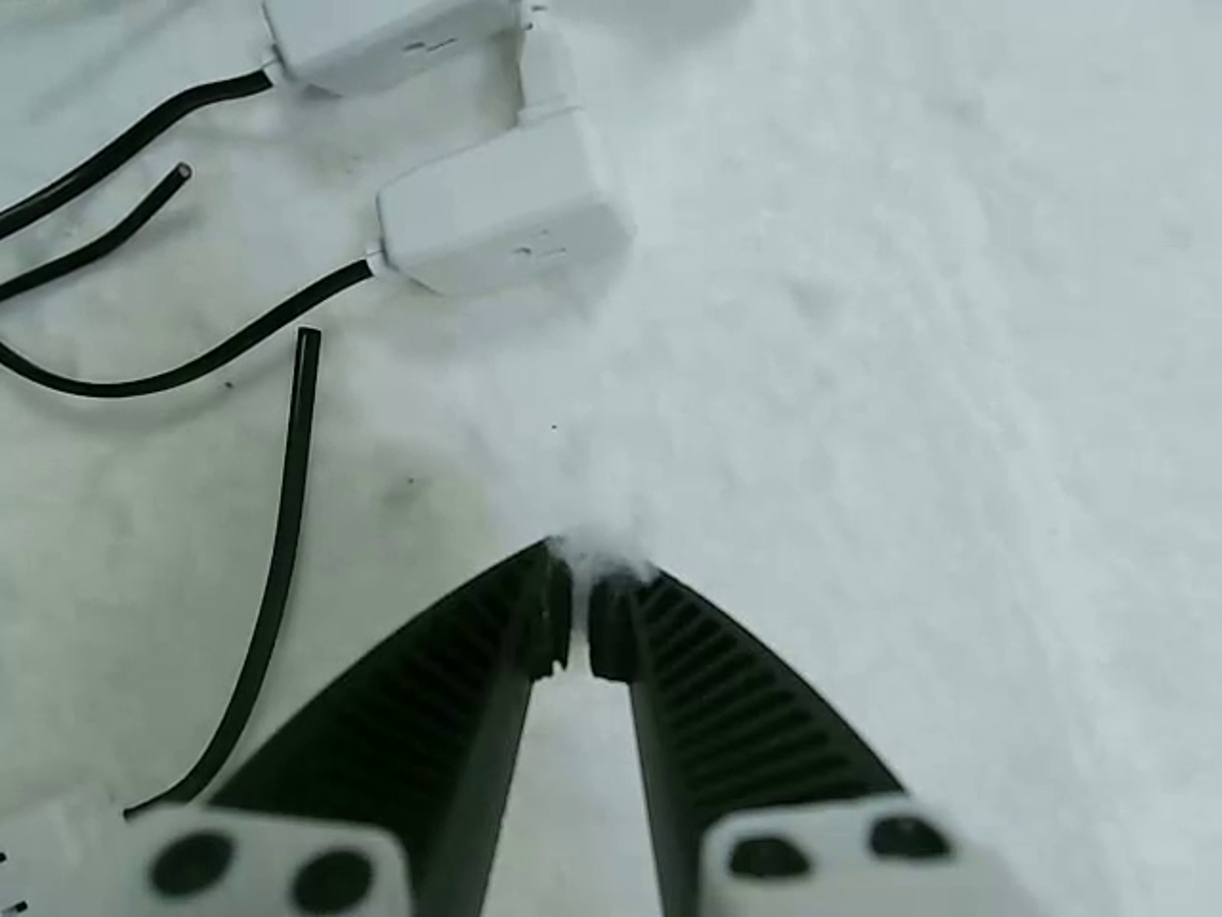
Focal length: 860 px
[request] I need the width of the white socket block seen at 516,209. (in millimeters) A rough figure will do. Tell me briefly.
[reply] Just about 30 mm.
[request] If I'm looking through this camera, how far away is the white socket block seen at 516,209, in millimeters? A rough figure will do. Answer in a sentence.
[reply] It's roughly 173 mm from the lens.
[request] How long is the white socket block seen at 516,209 from one end to the other, in millimeters? A rough figure will do. Answer in a sentence.
[reply] I make the white socket block seen at 516,209 about 49 mm.
